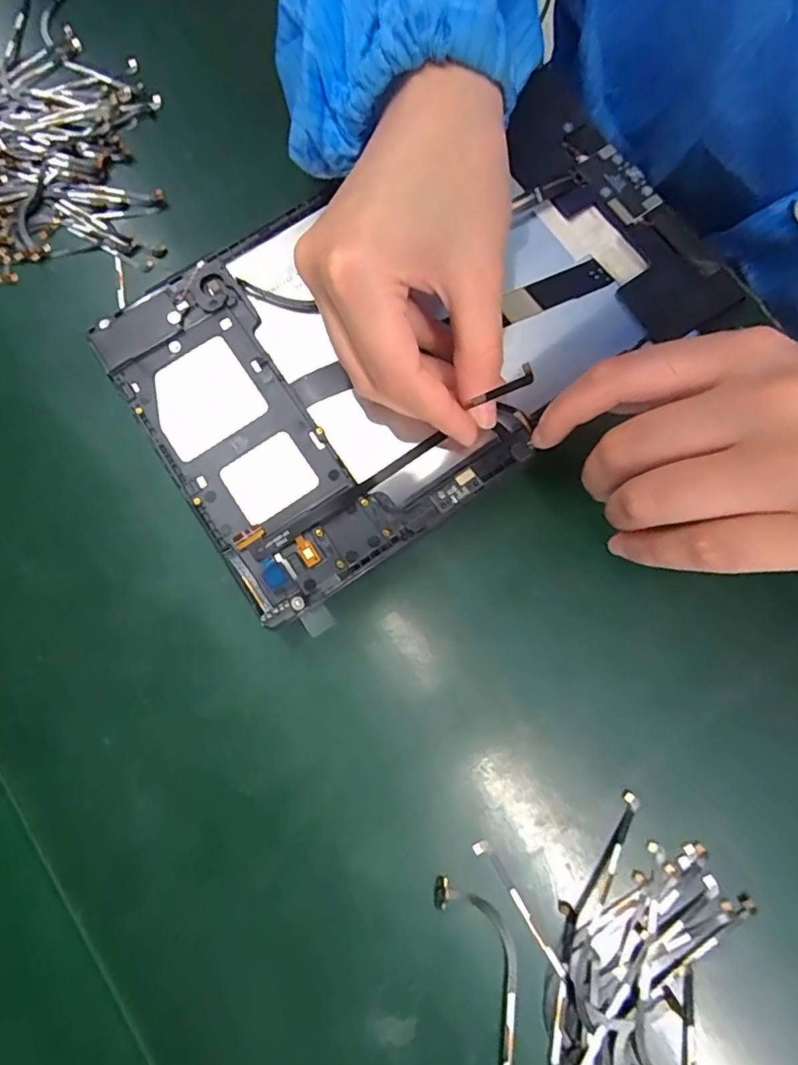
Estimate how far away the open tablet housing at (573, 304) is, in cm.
23.8
